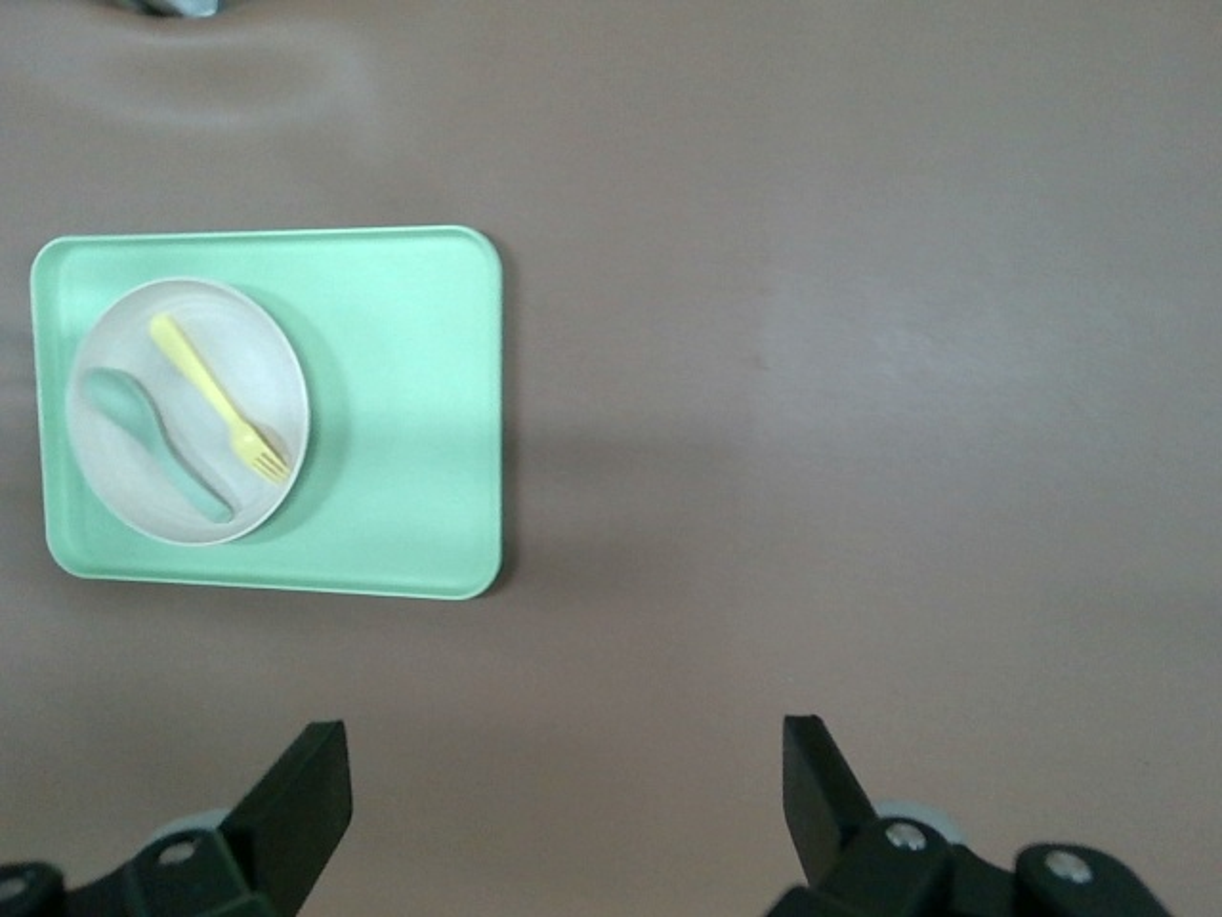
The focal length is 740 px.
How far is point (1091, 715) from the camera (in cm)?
48.0
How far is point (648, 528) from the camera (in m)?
0.52
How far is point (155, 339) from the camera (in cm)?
55.0
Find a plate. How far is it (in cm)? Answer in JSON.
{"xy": [235, 335], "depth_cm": 54.9}
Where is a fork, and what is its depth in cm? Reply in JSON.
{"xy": [249, 444], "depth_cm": 54.5}
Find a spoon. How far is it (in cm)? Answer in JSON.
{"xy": [117, 392], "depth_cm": 54.8}
